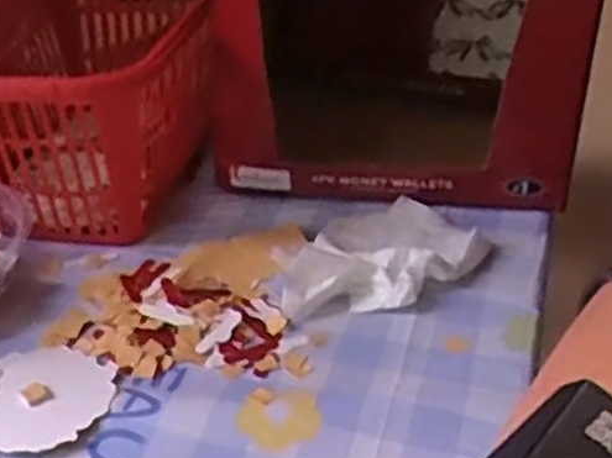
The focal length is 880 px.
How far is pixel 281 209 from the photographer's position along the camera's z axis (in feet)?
1.74

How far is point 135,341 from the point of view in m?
0.41

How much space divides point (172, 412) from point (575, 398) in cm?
21.3

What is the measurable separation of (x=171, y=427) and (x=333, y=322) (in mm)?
102

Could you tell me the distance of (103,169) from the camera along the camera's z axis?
0.46 meters

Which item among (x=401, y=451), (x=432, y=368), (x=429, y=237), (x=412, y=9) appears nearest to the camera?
(x=401, y=451)

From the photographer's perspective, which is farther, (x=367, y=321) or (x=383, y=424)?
(x=367, y=321)

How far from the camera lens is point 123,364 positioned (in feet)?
1.33

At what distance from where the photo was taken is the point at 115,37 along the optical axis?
2.105ft

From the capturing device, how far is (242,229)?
51.8 cm

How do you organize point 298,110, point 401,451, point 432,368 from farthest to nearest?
point 298,110 > point 432,368 > point 401,451

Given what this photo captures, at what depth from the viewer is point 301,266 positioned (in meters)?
0.44

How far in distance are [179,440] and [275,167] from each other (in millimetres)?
197

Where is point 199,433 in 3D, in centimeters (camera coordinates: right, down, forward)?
(-4.5, 8.8, 37.0)

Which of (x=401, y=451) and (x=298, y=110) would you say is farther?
(x=298, y=110)

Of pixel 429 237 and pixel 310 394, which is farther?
pixel 429 237

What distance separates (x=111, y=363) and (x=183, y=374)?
35 mm

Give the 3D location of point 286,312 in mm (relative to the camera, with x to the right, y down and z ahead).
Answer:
(-10, 41, 431)

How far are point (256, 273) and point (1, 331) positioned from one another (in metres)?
0.14

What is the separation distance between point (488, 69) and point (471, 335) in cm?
24.4

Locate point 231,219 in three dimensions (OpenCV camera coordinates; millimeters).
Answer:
(-44, -6, 523)

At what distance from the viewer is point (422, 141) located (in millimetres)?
689

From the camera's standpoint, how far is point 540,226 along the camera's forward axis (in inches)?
19.92
